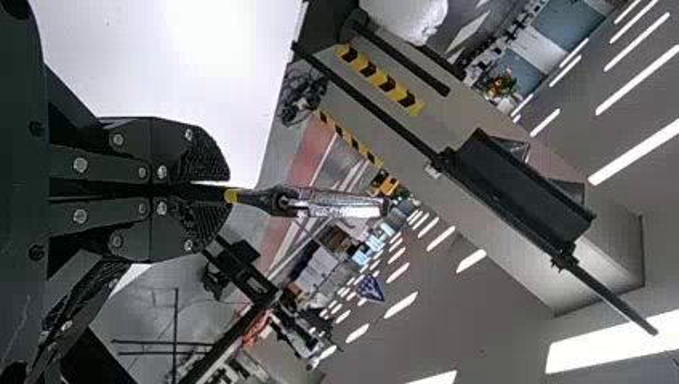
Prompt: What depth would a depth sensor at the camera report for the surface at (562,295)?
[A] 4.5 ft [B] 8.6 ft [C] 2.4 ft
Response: [B]

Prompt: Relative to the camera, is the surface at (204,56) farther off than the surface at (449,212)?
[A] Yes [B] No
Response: [B]

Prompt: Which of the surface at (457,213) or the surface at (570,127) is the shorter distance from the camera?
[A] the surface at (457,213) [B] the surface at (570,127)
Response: [A]

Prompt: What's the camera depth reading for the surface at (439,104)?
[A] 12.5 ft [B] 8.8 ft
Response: [B]

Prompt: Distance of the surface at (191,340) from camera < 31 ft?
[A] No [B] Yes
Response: [B]

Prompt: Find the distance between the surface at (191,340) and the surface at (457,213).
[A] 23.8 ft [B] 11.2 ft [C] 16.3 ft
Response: [C]

